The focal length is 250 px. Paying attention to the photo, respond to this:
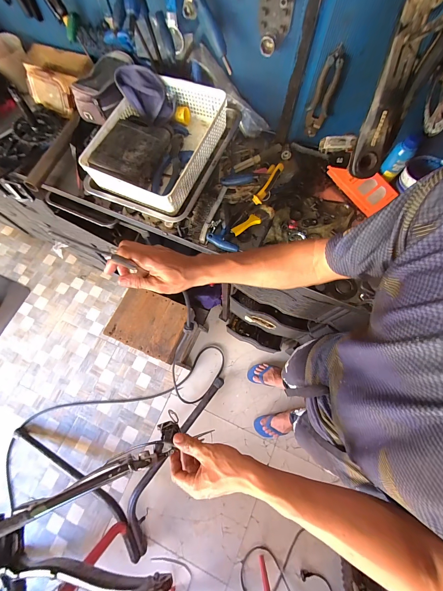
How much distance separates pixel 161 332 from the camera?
1.05 m

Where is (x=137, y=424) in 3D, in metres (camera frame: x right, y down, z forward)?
(-0.430, 0.662, 1.273)

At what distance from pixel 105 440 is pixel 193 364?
1.844ft

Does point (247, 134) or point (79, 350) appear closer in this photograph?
point (247, 134)

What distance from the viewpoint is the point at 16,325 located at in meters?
1.45

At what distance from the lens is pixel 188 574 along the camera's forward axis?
3.600ft

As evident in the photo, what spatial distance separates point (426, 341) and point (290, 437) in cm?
123.7

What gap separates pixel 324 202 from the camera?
679mm

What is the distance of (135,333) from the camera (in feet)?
3.45

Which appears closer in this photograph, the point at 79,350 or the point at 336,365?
the point at 336,365

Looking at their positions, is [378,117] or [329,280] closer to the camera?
[378,117]

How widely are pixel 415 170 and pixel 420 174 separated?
2.2cm

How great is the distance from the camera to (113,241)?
893 millimetres

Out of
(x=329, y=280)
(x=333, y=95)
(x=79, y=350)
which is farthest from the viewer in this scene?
(x=79, y=350)

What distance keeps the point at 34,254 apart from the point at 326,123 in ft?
5.88

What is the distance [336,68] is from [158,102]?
41.5 cm

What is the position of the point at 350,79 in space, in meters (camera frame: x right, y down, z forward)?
(0.291, -0.487, 0.558)

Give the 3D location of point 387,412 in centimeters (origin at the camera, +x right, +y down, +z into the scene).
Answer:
(18.4, 13.0, 27.4)

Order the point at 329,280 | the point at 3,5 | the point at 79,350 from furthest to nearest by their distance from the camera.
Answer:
the point at 79,350 > the point at 3,5 > the point at 329,280

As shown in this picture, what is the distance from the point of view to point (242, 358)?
1375mm

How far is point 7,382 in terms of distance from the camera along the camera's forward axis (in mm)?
1334

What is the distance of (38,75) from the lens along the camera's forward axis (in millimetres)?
717

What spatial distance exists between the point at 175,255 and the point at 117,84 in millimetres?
520
